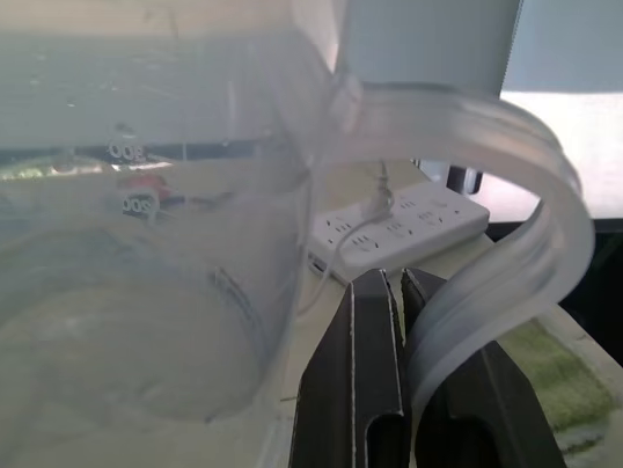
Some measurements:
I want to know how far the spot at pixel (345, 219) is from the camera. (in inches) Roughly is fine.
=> The spot at pixel (345, 219) sits about 17 inches away.
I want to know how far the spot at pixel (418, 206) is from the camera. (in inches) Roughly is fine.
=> The spot at pixel (418, 206) sits about 18 inches away.
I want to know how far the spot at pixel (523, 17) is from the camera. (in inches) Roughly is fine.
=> The spot at pixel (523, 17) sits about 32 inches away.
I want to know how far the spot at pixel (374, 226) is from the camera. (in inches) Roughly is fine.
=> The spot at pixel (374, 226) sits about 17 inches away.
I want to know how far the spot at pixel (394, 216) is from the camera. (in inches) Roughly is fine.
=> The spot at pixel (394, 216) sits about 17 inches away.
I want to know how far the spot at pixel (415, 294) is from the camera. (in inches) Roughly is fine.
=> The spot at pixel (415, 294) sits about 3 inches away.
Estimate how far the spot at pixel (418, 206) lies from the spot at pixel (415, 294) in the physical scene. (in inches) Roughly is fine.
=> ~16 inches
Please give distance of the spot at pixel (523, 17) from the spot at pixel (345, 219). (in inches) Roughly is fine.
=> 25 inches
